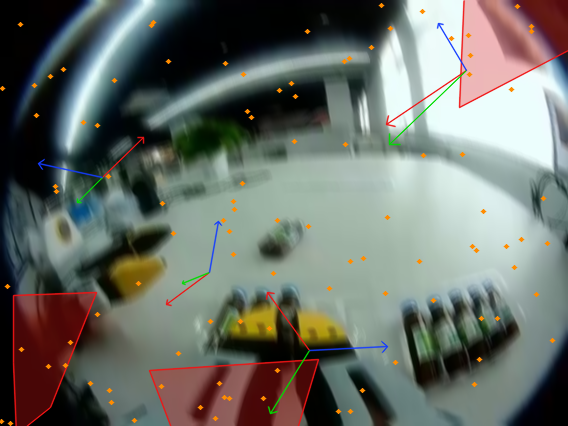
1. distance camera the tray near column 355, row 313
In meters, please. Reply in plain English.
The z-distance from the camera to the tray near column 355, row 313 is 0.14 m.
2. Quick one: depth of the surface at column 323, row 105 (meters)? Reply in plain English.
The z-distance from the camera to the surface at column 323, row 105 is 4.87 m.
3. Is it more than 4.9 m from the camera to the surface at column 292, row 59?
no
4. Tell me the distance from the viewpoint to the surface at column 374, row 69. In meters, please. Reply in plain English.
Measured from the camera, the surface at column 374, row 69 is 3.42 m away.
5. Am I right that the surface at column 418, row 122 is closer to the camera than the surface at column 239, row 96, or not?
yes
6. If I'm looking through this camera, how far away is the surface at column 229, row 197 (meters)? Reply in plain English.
The camera is separated from the surface at column 229, row 197 by 0.51 m.
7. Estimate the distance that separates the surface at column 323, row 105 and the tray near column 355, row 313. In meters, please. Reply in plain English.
The actual distance between the surface at column 323, row 105 and the tray near column 355, row 313 is close to 5.97 m.
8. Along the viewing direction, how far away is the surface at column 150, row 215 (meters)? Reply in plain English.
Seen from the camera, the surface at column 150, row 215 lies at a depth of 0.49 m.
